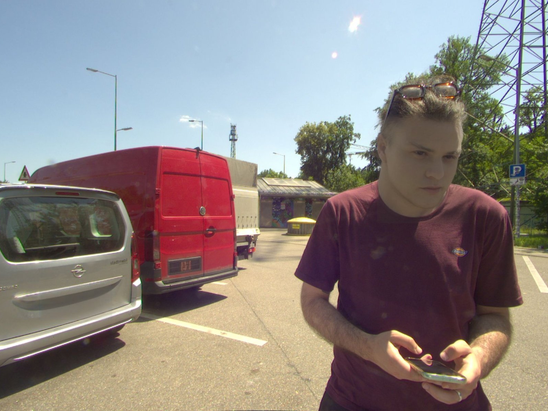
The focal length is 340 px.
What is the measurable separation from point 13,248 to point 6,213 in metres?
0.30

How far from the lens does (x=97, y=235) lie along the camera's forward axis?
4125 millimetres

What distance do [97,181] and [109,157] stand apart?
47 cm

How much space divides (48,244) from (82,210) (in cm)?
98

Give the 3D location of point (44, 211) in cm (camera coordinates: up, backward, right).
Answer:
(-5, -299, -222)

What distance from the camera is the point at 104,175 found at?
547 centimetres

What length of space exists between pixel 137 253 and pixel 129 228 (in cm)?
31

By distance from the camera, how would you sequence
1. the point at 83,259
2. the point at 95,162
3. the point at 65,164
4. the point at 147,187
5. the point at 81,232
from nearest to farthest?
the point at 83,259
the point at 81,232
the point at 147,187
the point at 95,162
the point at 65,164

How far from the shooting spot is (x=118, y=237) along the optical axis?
148 inches

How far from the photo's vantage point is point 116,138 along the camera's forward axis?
26.4 metres

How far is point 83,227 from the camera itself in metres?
4.07

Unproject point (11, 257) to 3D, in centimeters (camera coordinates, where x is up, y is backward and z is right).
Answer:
(-42, -270, -231)

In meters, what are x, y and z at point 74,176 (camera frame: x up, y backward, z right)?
(0.52, -6.04, -3.91)

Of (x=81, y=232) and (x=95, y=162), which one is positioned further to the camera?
(x=95, y=162)

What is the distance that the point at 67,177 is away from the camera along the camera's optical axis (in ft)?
20.4

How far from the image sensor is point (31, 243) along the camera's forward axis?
2.94 metres

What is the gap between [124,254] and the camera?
3.69 m

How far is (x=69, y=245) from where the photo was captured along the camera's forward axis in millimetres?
3055

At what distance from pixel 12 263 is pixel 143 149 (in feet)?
8.81

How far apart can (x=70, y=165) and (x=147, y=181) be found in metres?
2.55

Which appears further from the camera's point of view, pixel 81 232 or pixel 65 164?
pixel 65 164

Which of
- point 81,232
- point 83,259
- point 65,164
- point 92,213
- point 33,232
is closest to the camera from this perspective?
point 33,232

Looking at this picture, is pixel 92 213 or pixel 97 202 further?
pixel 92 213
